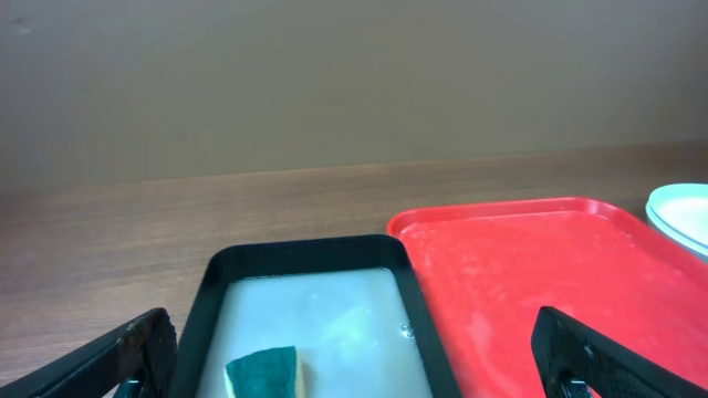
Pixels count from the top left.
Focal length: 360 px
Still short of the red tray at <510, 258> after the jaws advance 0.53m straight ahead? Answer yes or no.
no
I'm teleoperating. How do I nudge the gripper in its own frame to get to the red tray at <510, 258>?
Shift 0.171m to the right, 0.158m down and 0.254m forward.
